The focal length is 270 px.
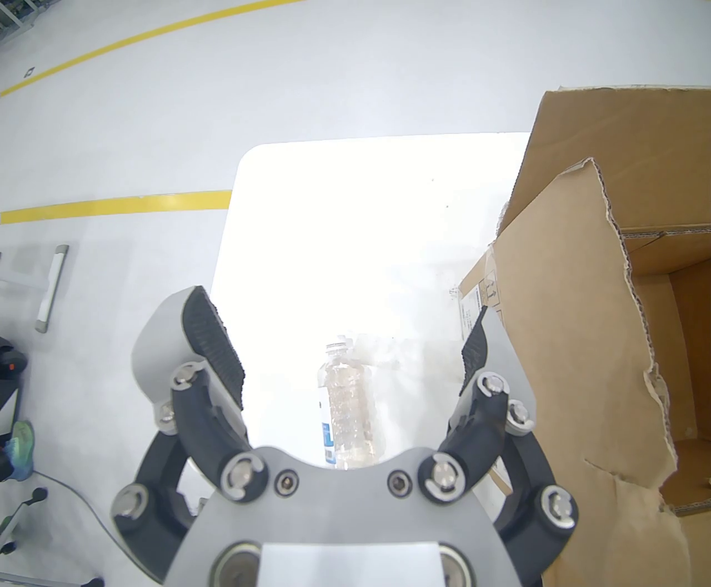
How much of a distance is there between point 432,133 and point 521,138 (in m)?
0.861

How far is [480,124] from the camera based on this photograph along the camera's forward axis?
111.9 centimetres

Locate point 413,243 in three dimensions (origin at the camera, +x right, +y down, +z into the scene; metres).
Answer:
(0.105, -0.084, 0.419)

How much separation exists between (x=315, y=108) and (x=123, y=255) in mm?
1204

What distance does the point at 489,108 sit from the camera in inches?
44.46

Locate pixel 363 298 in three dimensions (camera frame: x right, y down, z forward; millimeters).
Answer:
(26, 3, 412)

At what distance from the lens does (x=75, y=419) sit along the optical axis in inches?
44.32

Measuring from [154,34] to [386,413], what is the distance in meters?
2.798

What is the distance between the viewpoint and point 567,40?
114.3cm

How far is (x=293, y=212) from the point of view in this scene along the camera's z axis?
468mm

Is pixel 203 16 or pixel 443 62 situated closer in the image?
pixel 443 62

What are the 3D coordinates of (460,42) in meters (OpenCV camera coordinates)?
(0.567, -1.271, 1.237)

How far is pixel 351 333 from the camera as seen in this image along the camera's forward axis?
403 mm

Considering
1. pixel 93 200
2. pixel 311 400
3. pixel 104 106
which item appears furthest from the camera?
pixel 104 106

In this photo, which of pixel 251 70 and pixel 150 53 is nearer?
pixel 251 70

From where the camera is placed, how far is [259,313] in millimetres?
435

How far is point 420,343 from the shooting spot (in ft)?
1.259

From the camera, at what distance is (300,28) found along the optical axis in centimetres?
143.8

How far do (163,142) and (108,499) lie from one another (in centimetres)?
175.6

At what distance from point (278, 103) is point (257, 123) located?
152 mm

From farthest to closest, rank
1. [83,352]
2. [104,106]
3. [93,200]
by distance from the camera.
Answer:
[104,106], [93,200], [83,352]

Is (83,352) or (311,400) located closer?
(311,400)

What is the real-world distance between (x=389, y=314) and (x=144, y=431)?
125.4cm
